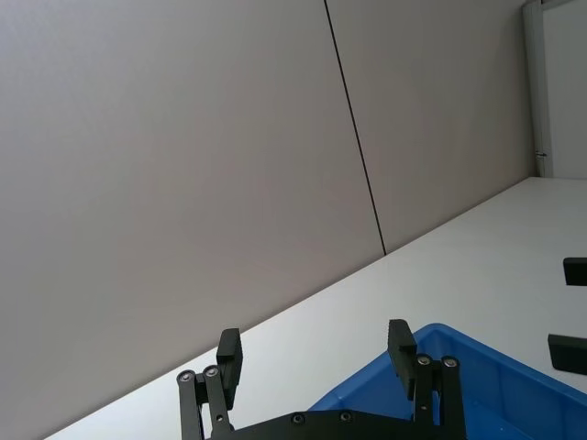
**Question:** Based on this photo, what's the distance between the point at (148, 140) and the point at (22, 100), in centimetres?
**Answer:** 13.2 cm

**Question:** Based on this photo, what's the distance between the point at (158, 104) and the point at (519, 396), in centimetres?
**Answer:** 47.6 cm

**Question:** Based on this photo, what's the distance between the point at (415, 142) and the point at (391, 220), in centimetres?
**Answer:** 14.4 cm

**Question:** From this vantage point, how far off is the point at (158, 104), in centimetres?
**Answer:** 45.0 cm

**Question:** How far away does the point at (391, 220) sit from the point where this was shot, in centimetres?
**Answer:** 64.5 cm

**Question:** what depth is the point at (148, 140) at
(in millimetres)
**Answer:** 450 mm

